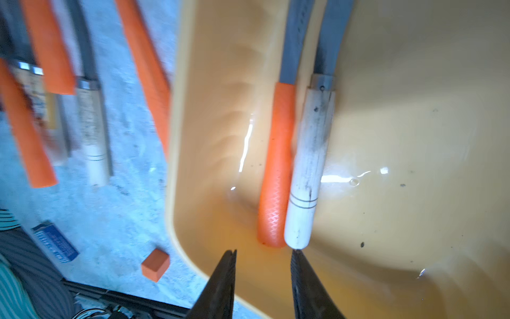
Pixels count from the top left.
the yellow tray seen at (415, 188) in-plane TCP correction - right: 117 millimetres / up: 7 millimetres
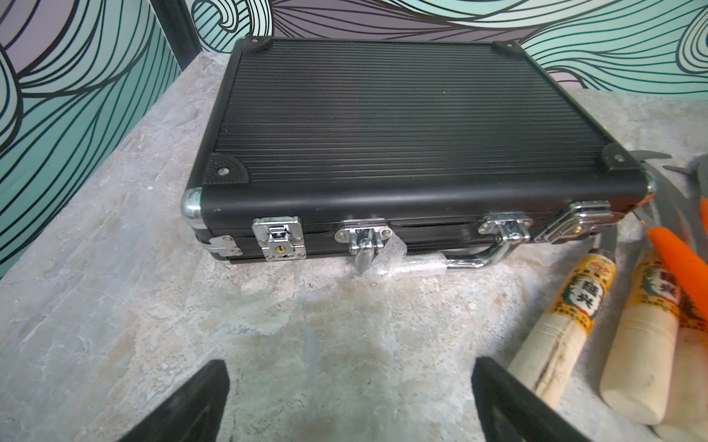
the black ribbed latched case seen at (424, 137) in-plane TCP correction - right: 52 millimetres / up: 61 millimetres
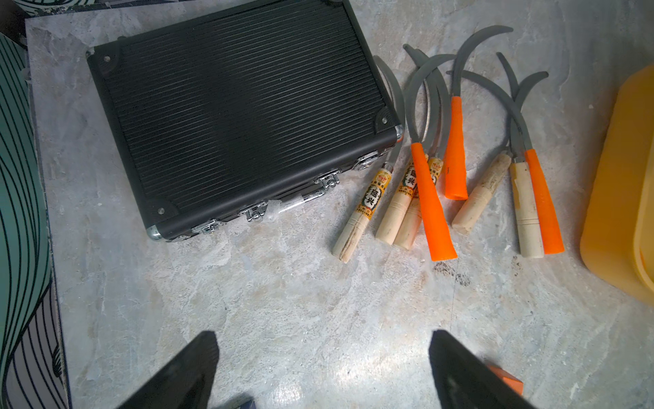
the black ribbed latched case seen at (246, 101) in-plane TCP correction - left: 83 millimetres / up: 72 millimetres
